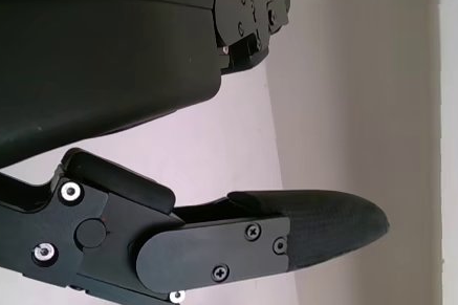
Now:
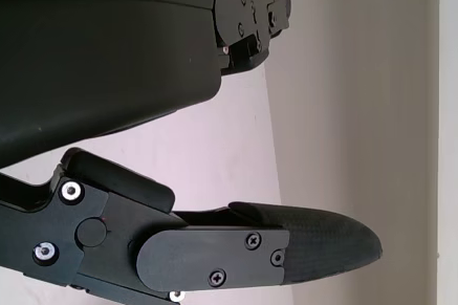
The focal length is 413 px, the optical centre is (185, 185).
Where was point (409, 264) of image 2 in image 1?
[413, 273]
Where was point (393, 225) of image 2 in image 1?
[397, 235]
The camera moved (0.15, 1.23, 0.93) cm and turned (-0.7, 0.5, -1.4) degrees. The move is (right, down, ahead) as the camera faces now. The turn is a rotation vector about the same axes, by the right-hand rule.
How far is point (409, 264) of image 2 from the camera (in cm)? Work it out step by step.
Match in image 1: (413, 273)
Lens distortion: small
Without the rotation = (413, 273) rotated by (0.7, -0.5, 1.4) degrees = (406, 273)
Parallax in y = 273 − 264 = 9 px, too small to triangulate
Estimated depth ≈ 47.8 cm
